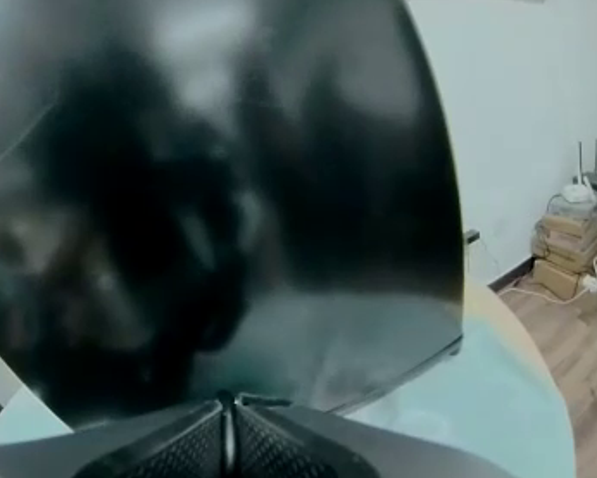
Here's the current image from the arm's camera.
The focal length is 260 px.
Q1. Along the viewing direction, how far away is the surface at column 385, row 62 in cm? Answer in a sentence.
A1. From the viewpoint of this photo, the surface at column 385, row 62 is 13.5 centimeters away.

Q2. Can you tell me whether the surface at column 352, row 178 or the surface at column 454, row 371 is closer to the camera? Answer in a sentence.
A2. Comparing how far the surface at column 352, row 178 and the surface at column 454, row 371 are from the camera, the nearer is the surface at column 352, row 178.

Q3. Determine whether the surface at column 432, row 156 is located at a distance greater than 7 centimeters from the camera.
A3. Yes

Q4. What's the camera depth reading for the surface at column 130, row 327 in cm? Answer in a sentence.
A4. From where the picture was taken, the surface at column 130, row 327 is about 13.7 centimeters away.

